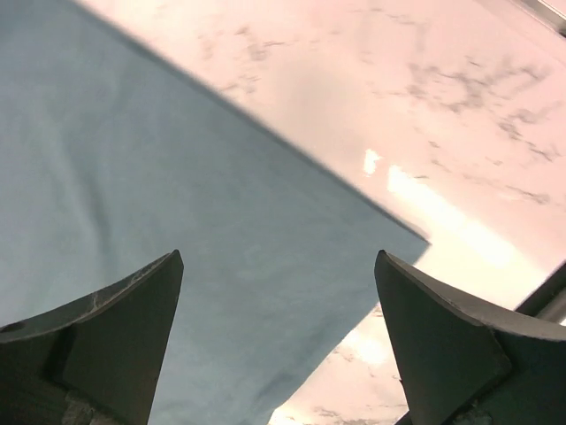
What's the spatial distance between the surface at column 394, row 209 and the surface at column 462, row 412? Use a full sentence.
A straight line from the surface at column 394, row 209 to the surface at column 462, row 412 would be 6.3 in long.
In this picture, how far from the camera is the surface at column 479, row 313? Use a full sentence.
The range from the camera to the surface at column 479, row 313 is 3.2 in.
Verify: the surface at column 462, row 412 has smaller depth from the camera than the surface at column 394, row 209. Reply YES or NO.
YES
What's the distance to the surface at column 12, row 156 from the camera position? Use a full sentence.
The surface at column 12, row 156 has a depth from the camera of 10.5 in.
